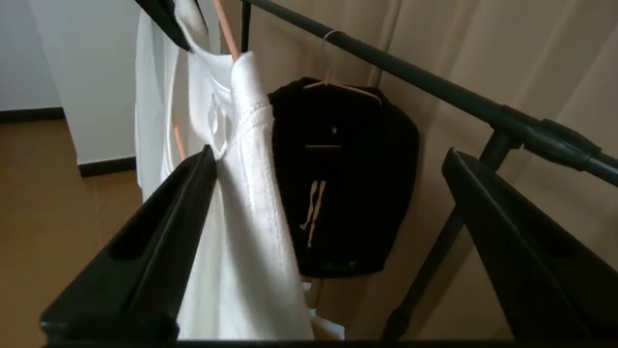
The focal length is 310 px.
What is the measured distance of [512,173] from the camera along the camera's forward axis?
2.055 feet

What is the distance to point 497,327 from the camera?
0.731m

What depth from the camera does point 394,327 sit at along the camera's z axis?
552 millimetres

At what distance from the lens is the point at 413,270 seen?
905 mm

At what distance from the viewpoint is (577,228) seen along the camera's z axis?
1.807ft

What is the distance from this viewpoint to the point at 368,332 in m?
1.171

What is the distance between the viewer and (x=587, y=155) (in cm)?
28.1

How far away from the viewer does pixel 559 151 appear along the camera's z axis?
29.4 cm

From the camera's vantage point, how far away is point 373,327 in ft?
3.750
